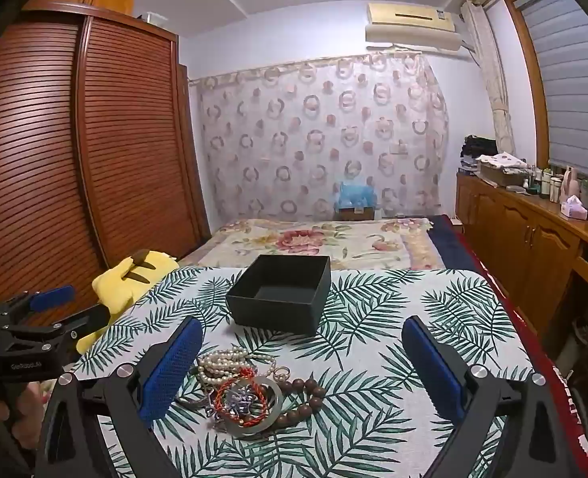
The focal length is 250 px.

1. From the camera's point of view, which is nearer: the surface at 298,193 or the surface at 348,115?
surface at 348,115
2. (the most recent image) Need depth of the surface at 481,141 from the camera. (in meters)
1.51
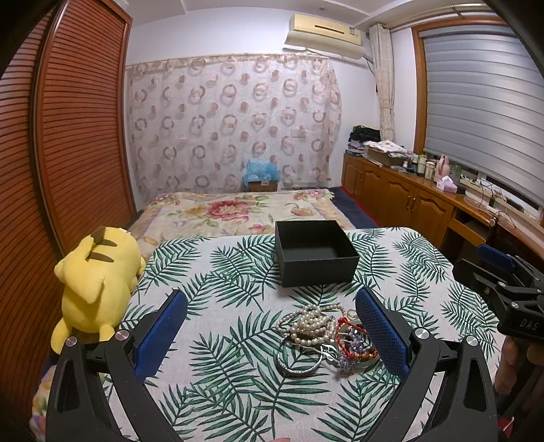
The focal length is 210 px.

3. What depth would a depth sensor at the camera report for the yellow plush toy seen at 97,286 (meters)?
0.39
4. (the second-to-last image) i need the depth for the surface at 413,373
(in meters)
0.23
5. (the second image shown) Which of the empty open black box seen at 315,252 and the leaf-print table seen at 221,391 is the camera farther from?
empty open black box
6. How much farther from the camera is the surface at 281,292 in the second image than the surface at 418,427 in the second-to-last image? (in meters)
0.16
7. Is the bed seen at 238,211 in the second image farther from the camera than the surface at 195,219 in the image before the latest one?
No.
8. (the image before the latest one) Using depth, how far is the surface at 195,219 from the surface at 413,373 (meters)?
1.49
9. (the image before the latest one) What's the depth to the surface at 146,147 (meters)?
1.02
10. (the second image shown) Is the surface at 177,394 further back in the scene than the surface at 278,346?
No.
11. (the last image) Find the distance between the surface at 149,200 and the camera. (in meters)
2.04
